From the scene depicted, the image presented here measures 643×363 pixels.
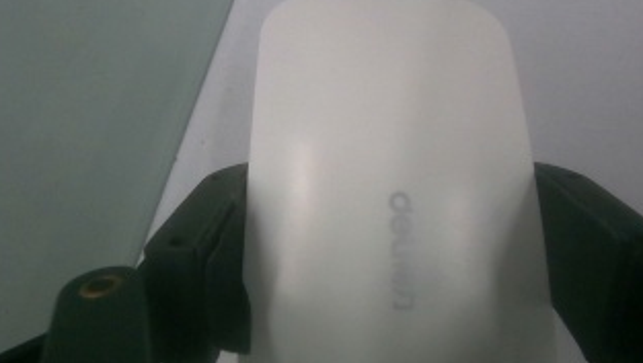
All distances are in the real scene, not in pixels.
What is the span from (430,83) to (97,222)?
0.091 m

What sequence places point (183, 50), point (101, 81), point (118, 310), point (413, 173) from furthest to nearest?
point (183, 50), point (101, 81), point (413, 173), point (118, 310)

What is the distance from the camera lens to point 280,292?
8.0 centimetres

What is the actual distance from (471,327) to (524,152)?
0.035 meters

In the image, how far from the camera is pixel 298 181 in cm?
8.4

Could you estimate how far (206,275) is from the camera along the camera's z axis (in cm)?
6.8

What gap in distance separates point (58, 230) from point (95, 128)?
26 mm

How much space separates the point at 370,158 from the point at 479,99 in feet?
0.085

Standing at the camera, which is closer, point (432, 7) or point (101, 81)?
point (432, 7)

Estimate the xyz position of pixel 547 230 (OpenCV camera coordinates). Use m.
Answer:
(0.043, 0.009, 0.083)

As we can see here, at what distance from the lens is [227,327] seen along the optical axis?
7.5cm

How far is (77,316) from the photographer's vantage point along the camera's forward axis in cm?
6.0

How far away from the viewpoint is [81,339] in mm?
56

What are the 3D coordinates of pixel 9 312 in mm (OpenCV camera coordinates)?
(-70, 29, 104)

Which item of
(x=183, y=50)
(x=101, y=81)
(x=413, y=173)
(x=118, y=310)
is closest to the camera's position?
(x=118, y=310)

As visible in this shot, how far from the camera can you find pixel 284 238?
8.2 cm

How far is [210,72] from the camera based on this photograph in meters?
0.144

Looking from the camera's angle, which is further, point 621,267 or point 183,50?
point 183,50

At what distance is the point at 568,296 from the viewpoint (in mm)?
77

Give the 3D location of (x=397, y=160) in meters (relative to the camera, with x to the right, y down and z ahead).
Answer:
(0.014, -0.004, 0.084)

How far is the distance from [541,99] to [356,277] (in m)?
0.085

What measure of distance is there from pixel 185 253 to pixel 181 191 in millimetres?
72

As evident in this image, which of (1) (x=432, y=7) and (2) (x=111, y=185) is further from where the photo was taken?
(2) (x=111, y=185)
